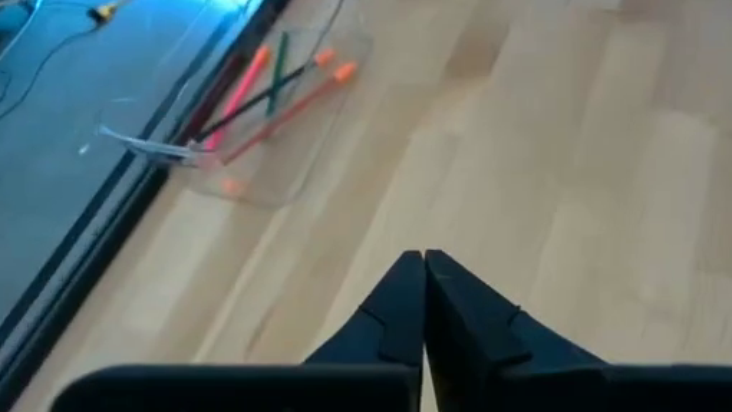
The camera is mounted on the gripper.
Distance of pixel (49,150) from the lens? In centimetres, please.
207.4
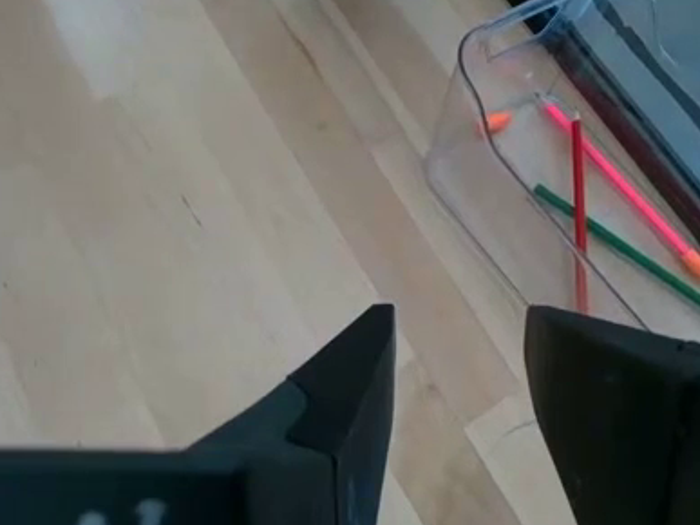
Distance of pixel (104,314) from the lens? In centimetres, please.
33.1
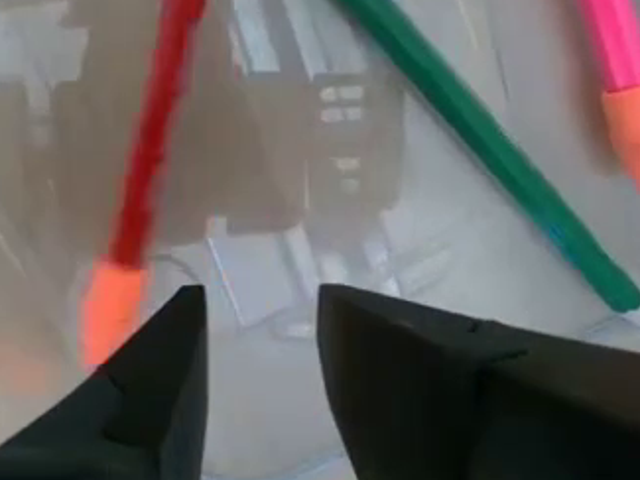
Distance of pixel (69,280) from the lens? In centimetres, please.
13.4
